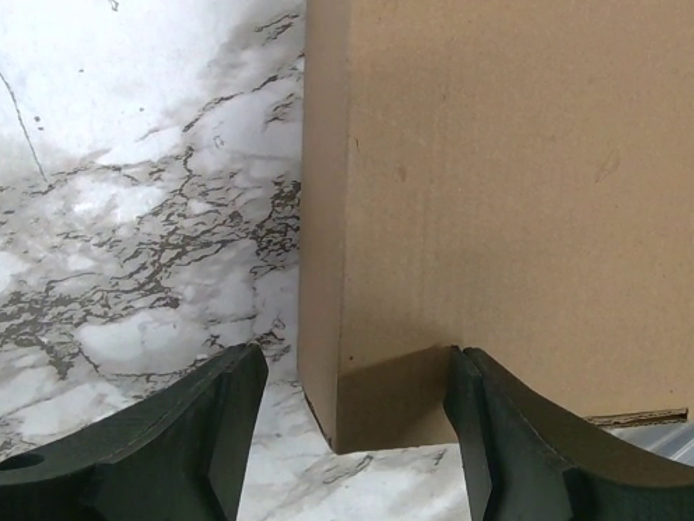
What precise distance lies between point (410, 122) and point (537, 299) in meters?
0.06

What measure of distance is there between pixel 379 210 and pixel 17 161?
11.8 centimetres

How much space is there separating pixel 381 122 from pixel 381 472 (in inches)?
5.64

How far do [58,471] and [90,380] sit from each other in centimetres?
13.1

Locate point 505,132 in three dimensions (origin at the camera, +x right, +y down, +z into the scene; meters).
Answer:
(0.042, -0.034, 0.143)

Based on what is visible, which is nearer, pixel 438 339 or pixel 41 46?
pixel 438 339

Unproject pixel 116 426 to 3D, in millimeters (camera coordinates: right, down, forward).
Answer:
(-38, 27, 90)

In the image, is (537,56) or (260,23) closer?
(537,56)

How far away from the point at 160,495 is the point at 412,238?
84 mm

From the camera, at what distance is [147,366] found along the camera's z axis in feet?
0.63

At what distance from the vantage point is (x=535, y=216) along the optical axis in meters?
0.15

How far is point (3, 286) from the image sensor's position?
0.586 ft

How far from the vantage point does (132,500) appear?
0.243ft

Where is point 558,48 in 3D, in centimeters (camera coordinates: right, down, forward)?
(5.6, -5.6, 14.4)

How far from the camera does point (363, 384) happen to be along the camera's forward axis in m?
0.14

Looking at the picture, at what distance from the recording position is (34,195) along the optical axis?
17.8 centimetres

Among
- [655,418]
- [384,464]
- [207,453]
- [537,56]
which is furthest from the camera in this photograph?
[384,464]

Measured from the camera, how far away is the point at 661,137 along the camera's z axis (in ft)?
0.51

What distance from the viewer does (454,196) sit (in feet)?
0.47

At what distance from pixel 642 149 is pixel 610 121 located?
14 millimetres

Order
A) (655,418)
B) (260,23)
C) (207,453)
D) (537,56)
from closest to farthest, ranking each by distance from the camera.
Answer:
(207,453) < (537,56) < (655,418) < (260,23)

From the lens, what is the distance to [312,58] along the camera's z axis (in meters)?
0.18

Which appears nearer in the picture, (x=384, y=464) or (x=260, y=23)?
(x=260, y=23)
